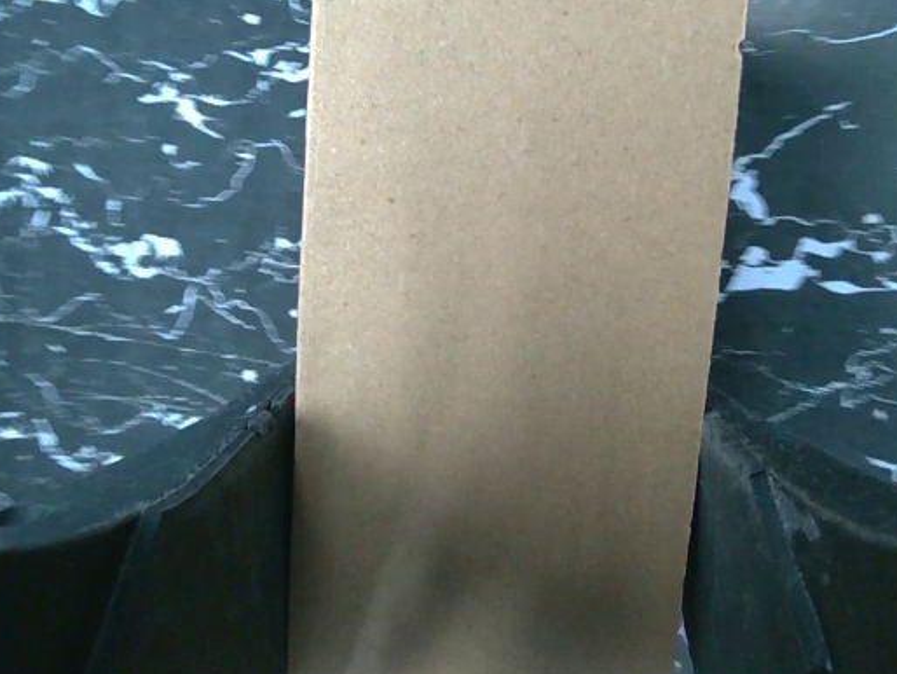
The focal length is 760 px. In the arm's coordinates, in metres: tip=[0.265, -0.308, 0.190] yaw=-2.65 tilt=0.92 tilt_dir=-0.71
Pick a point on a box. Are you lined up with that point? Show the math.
Box: pixel (517, 259)
Going straight down, the gripper lands at: (490, 372)
Gap right in the image ≈ 0.018 m
Gap up in the image ≈ 0.023 m
Image right, in the arm's axes = (cos(yaw), sin(yaw)) = (cos(-2.65), sin(-2.65)) = (-0.882, -0.472)
Image up, in the arm's axes = (-sin(yaw), cos(yaw)) = (0.472, -0.882)
Move = gap right * image right + gap up * image up = 0.018 * (-0.882, -0.472) + 0.023 * (0.472, -0.882) = (-0.005, -0.029) m
Target = tip + move = (0.265, -0.308) + (-0.005, -0.029) = (0.260, -0.337) m
Distance to move = sqrt((-0.005)^2 + (-0.029)^2) = 0.029 m
Lined up (within 0.02 m)? 0.029 >= 0.02, so no
